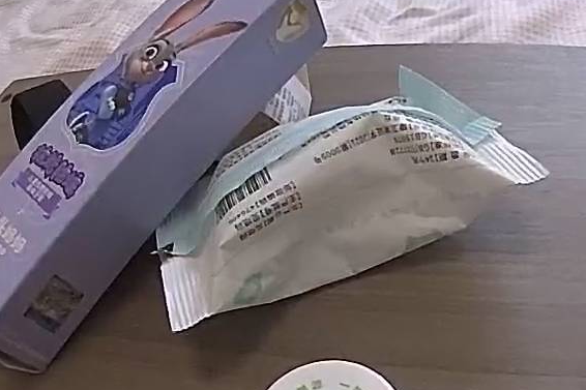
How big is the plastic-wrapped packet at [324, 198] along its longest side?
about 10.7 cm
will need to grip the plastic-wrapped packet at [324, 198], how wide is it
about 4.7 cm
Next, the distance between the purple rabbit-print box at [94, 184] and the plastic-wrapped packet at [324, 198].
about 6.6 cm
